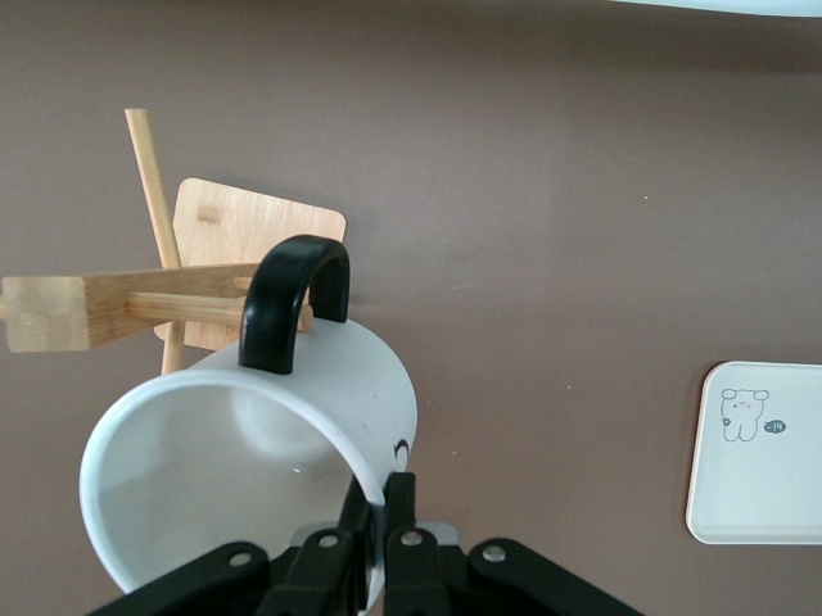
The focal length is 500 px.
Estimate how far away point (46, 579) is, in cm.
50.4
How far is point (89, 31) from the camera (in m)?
0.451
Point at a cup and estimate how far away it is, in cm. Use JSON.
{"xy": [226, 449], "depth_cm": 19.8}
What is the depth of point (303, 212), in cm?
48.4
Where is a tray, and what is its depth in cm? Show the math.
Position in the image: (758, 456)
Endpoints: (753, 363), (753, 543)
Size in pixels = 543 - 363 = 180 px
True size ≈ 21.9 cm
Depth = focal length × true size / size in pixels = 500 × 21.9 / 180 = 60.8 cm
